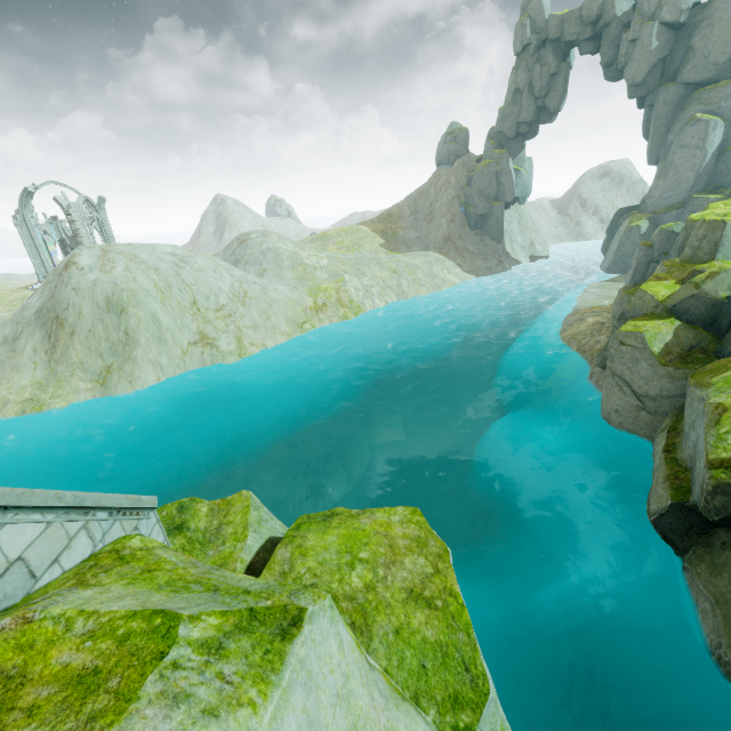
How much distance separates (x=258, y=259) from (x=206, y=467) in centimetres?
2283

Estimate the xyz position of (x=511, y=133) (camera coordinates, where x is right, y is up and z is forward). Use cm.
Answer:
(1952, 3116, 4900)

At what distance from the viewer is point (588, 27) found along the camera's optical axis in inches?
1577

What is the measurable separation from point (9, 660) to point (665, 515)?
13.0 meters

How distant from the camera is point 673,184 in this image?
37438mm

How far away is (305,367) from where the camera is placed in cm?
2872

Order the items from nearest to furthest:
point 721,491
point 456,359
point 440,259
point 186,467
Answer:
point 721,491
point 186,467
point 456,359
point 440,259

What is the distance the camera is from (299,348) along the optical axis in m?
30.0

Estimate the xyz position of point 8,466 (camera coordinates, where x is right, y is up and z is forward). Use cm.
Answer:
(-1976, -560, 2023)

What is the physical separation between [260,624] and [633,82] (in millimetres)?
55483

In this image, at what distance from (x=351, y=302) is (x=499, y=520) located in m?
24.0

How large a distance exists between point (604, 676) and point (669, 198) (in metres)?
45.7

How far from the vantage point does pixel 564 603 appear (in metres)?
10.9

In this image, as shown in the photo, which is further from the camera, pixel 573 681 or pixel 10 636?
pixel 573 681

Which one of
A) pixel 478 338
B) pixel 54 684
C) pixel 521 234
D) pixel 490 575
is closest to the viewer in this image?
pixel 54 684

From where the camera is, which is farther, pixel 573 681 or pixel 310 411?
pixel 310 411

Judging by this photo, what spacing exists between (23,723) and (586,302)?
120ft

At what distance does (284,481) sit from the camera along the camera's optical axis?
2273 centimetres

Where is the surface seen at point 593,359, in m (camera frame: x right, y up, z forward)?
(13.09, 0.36, 21.00)

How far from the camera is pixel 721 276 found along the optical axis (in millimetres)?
13703

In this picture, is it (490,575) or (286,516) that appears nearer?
(490,575)

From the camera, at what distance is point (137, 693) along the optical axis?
250 cm

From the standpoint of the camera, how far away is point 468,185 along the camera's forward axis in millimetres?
50281
